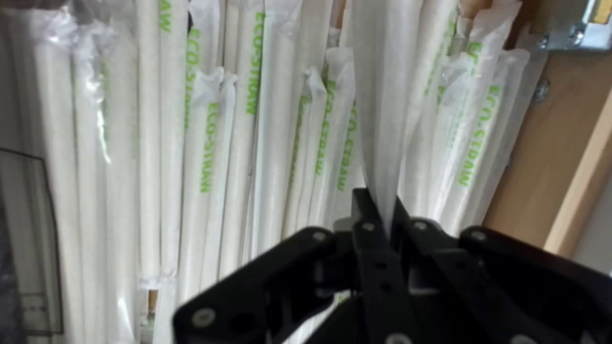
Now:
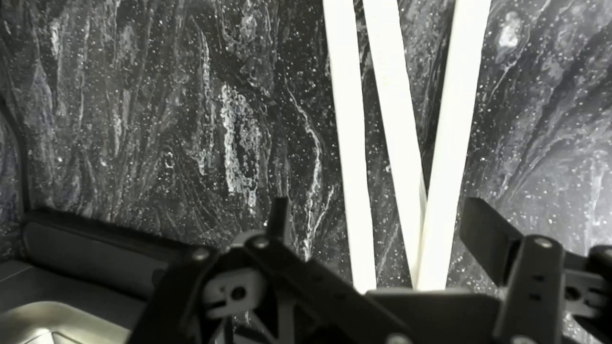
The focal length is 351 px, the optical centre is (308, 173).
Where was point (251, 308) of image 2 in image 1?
on the gripper
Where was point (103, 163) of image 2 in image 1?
out of view
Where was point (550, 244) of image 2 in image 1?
on the gripper
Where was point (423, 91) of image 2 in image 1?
out of view
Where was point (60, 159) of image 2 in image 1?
out of view
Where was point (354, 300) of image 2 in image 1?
on the gripper
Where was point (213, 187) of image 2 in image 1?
out of view
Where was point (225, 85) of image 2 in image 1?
out of view
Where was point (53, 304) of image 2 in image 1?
out of view
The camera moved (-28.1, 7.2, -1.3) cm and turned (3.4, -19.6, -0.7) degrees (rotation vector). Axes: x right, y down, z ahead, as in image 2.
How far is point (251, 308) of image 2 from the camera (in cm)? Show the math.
Match in image 1: it moves with the camera, so can't triangulate
Depth by eye ≈ 11.9 cm
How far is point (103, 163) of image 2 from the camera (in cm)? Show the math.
Match in image 1: out of view, so can't triangulate
Depth by eye ≈ 35.1 cm
